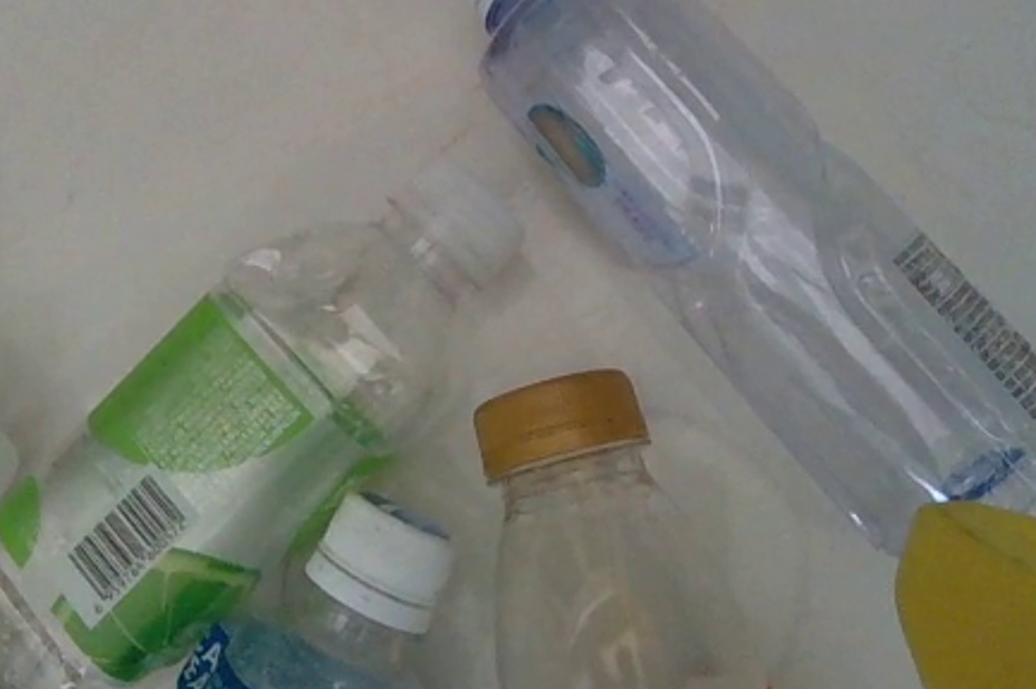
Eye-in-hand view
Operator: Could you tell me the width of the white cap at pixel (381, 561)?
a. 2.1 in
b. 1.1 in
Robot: b
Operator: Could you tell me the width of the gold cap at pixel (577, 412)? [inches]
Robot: 0.7 in
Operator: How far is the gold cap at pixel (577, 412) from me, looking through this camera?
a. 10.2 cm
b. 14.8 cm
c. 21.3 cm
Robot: c
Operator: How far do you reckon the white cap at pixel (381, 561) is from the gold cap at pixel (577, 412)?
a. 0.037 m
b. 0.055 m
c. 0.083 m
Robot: b
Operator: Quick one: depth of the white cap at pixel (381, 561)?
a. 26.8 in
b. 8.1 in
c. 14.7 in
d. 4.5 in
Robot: b
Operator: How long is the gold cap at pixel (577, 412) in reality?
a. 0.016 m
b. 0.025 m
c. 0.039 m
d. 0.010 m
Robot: c
